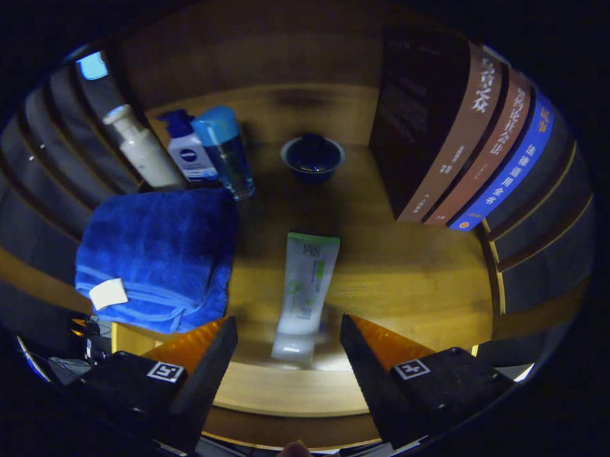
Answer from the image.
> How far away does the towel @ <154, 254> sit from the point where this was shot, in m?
0.155 meters
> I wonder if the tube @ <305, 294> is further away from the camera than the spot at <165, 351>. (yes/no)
yes
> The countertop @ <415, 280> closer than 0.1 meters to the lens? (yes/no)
no
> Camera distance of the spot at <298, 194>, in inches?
10.5 inches
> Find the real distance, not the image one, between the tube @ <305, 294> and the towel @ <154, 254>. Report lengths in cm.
14.9 centimeters
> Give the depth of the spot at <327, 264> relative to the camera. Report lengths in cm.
21.4 centimeters
